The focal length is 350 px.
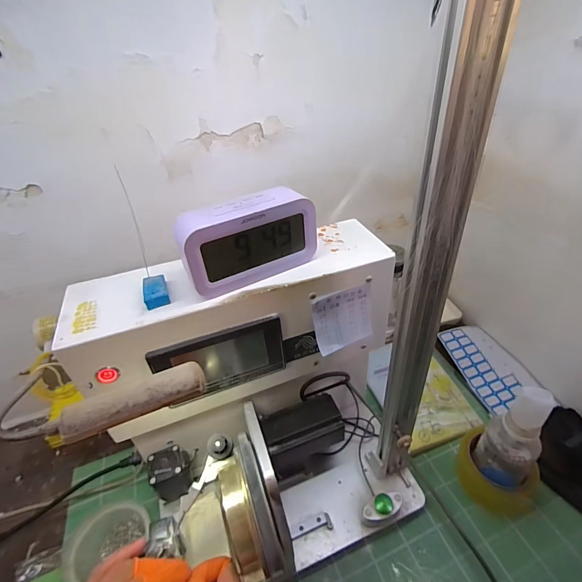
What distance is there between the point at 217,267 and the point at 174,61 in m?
0.30

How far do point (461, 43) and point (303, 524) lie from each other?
1.759ft

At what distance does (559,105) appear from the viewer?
0.48m

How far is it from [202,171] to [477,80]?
0.42 m

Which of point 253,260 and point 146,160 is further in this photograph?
point 146,160

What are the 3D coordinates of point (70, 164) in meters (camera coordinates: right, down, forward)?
(-0.292, -0.171, 0.464)

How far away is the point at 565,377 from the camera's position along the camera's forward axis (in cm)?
58.3

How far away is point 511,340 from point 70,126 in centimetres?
79.8

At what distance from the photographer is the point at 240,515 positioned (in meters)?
0.35

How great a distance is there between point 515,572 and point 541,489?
12.0cm

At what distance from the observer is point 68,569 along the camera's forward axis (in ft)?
1.45

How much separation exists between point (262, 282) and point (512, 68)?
0.52 meters

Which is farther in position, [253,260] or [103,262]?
[103,262]

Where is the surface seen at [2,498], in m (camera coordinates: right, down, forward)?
(-0.430, 0.307, 0.551)

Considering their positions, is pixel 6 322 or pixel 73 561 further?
pixel 6 322

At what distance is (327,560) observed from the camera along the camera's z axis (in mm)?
462

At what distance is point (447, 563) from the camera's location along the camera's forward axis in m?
0.45

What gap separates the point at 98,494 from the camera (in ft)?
1.80

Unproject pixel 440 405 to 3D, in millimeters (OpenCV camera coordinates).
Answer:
(259, 194, 601)

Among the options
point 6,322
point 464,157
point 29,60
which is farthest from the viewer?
point 6,322

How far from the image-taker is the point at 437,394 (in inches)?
24.25

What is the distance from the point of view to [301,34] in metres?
0.46

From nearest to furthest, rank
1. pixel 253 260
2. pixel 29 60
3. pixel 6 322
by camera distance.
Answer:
pixel 253 260, pixel 29 60, pixel 6 322
